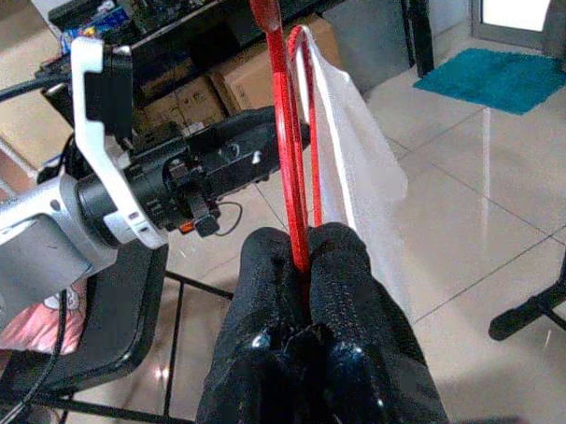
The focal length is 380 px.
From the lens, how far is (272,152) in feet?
0.729

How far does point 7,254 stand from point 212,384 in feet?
0.635

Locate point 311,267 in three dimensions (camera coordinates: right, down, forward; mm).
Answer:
(6, 12, 79)

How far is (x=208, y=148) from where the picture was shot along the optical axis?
22.7cm

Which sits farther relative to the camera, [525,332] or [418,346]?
[525,332]

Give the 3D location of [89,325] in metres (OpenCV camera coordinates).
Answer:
(-0.482, 0.283, 0.935)

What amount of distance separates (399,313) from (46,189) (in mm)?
211

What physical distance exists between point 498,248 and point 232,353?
1119mm

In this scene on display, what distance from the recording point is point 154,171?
8.17 inches

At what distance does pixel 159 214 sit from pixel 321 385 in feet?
0.585

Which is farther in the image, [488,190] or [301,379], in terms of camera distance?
[488,190]

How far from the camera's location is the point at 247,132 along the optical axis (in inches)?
8.96

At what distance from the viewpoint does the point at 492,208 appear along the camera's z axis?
109.4 cm

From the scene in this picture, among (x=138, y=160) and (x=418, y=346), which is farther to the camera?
(x=138, y=160)

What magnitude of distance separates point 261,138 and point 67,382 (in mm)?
912

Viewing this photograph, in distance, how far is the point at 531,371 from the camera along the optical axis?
2.732 ft

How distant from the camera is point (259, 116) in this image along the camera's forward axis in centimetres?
22.7

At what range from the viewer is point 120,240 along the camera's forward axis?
0.235 meters

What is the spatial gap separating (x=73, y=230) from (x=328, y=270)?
0.194 meters

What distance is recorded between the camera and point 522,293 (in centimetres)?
92.6

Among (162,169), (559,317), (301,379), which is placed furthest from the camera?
(559,317)

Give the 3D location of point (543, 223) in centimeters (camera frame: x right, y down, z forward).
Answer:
(71.2, 3.2, 102.5)

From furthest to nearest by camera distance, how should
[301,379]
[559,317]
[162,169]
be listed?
[559,317] → [162,169] → [301,379]
